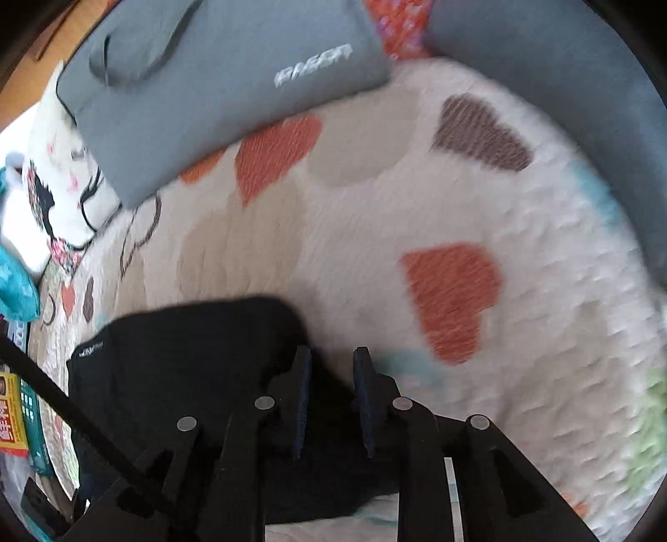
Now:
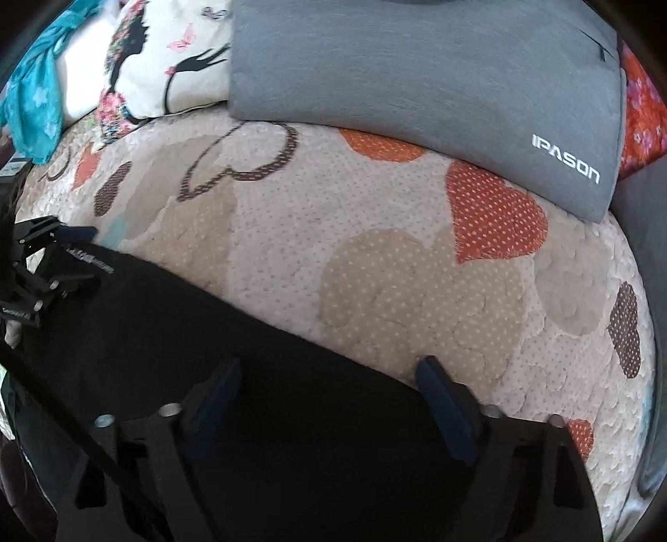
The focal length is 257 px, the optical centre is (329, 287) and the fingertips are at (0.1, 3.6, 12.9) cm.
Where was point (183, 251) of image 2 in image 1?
[128, 302]
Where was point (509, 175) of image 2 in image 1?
[285, 113]
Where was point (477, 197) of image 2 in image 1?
[258, 152]
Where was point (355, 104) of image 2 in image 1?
[174, 156]
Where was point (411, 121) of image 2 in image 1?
[206, 139]
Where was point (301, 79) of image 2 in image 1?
[143, 162]
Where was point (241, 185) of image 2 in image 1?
[143, 247]
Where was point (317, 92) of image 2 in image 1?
[154, 165]
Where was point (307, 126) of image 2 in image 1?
[166, 186]
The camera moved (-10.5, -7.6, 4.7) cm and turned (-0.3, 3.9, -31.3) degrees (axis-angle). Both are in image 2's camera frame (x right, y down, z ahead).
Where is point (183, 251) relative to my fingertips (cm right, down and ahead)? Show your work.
Match in image 1: (128, 302)
Lens distortion: too large to triangulate
Depth by eye: about 14.8 cm
Right of the camera: about -9.6 cm
Down from the camera: about -2.4 cm
From the fingertips = (right, down, depth) - fingertips = (-9.6, -2.4, 14.8) - (0.1, 3.6, 12.9) = (-9.7, -6.0, 1.9) cm
Between the fingers? no
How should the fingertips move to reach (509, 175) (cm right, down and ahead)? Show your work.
Match in image 1: (285, 113)
Lens distortion: too large to triangulate
Depth by eye: about 14.4 cm
Right of the camera: about 13.5 cm
Down from the camera: about -8.4 cm
From the fingertips = (right, down, depth) - fingertips = (13.5, -8.4, 14.4) - (0.1, 3.6, 12.9) = (13.4, -12.0, 1.5) cm
Between the fingers? no
